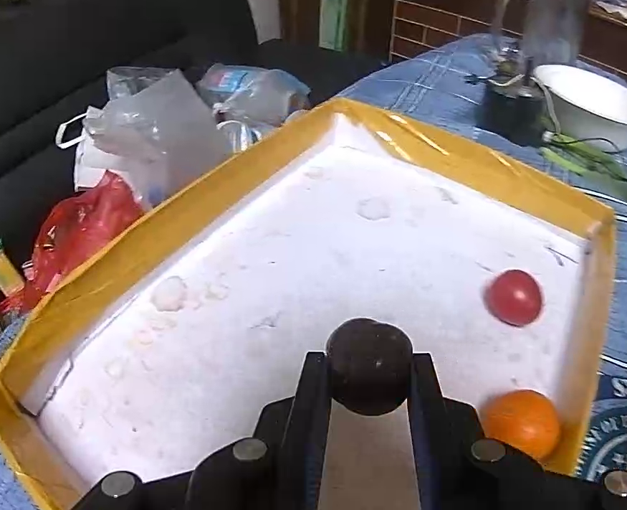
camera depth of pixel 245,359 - 21.5 centimeters
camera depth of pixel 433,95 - 43.6 centimeters
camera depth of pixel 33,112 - 70.9 centimeters
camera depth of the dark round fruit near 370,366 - 11.2 centimeters
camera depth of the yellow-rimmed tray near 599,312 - 19.9 centimeters
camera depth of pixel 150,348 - 21.6 centimeters
